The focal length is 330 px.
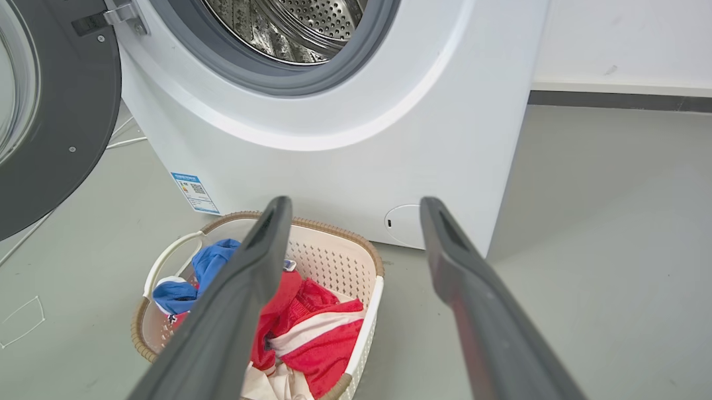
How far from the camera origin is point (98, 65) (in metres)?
0.409

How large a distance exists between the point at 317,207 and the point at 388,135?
0.217 metres

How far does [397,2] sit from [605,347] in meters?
0.548

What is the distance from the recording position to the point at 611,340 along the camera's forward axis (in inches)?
18.83

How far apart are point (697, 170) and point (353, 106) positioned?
2.601ft

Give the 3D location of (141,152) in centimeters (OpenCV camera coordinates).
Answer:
(-69.6, -15.5, 102.8)

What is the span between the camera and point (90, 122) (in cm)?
42.6

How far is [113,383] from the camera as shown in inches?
19.97

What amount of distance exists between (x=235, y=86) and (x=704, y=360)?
0.773 metres

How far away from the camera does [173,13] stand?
42.0cm

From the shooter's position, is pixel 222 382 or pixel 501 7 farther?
pixel 501 7

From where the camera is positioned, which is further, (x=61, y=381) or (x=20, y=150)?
(x=61, y=381)

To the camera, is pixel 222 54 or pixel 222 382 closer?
pixel 222 382

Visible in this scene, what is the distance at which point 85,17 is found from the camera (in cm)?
38.0

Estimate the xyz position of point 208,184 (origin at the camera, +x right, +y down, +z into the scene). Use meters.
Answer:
(-0.294, -0.031, 0.638)

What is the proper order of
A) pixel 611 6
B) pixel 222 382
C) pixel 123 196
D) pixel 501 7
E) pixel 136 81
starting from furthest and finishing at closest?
pixel 123 196
pixel 611 6
pixel 136 81
pixel 501 7
pixel 222 382

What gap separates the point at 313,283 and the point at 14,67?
1.592ft

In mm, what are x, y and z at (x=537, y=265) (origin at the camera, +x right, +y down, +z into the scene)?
(320, 115, 581)

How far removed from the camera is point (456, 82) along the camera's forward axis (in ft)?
1.166

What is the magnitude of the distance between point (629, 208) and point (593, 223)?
0.289 ft

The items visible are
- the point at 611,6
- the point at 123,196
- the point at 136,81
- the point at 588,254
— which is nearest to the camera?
the point at 136,81

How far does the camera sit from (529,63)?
321 mm

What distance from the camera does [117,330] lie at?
1.887 feet
